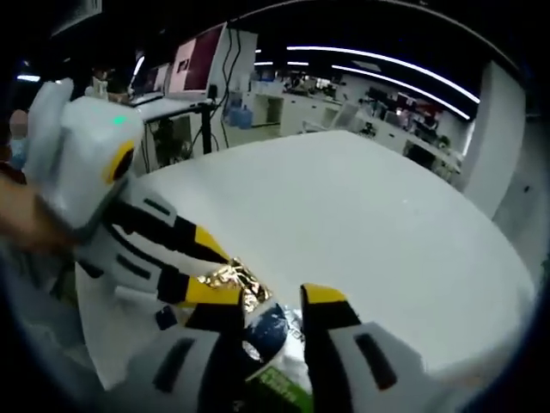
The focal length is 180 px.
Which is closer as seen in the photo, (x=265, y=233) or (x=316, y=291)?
(x=316, y=291)

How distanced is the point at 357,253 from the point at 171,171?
397 mm

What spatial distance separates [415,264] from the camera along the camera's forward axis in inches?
8.20

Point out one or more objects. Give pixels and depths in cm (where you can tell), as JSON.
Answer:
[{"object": "green-labelled pack", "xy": [277, 392]}, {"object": "dark blue round product", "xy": [265, 335], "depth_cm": 13.3}]

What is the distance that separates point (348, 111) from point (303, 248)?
5.892 feet

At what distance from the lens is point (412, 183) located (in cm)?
45.6

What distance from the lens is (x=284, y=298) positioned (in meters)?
0.170

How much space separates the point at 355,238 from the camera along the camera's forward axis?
0.813ft

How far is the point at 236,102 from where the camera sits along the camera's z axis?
126.28 inches

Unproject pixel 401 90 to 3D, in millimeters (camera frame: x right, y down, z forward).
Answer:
(3365, -3004, 3087)

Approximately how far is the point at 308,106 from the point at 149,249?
260.3cm

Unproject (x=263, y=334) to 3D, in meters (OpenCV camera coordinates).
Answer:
(-0.009, 0.118, 0.134)

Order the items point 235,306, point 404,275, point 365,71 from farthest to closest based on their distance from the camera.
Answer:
point 365,71 > point 404,275 > point 235,306

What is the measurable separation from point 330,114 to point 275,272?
232.9 cm

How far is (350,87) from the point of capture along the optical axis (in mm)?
3849

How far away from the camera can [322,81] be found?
4054 mm

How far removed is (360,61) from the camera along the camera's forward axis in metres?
3.301
